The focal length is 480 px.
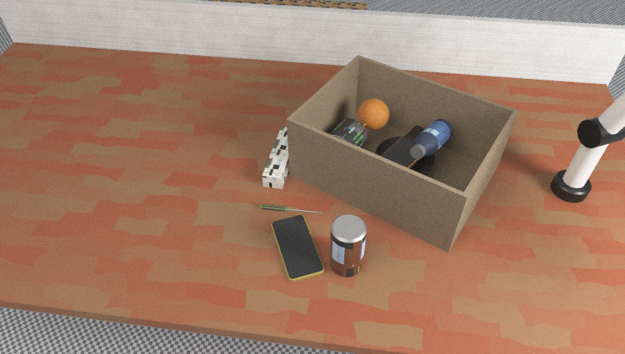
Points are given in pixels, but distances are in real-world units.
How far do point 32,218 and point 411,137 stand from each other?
875mm

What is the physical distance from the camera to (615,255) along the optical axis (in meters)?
0.97

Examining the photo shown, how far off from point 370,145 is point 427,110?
16.3 centimetres

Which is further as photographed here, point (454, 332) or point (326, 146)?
point (326, 146)

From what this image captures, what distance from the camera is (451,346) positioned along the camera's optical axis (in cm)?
83.7

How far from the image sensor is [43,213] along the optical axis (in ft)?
3.46

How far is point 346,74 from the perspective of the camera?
1143 mm

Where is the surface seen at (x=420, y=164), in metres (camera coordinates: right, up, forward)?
(0.258, 0.031, 1.137)

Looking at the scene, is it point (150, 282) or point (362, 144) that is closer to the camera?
point (150, 282)

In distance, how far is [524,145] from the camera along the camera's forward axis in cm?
119.6

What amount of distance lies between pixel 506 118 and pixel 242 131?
64.0 cm

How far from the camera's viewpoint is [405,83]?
113.8cm

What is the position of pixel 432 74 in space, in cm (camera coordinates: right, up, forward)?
(35.6, 30.6, 141.7)

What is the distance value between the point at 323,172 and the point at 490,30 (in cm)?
66.9

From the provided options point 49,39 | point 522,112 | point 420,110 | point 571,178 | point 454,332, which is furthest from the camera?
point 49,39

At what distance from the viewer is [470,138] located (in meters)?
1.13

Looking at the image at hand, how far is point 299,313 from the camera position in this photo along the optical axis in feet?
2.89
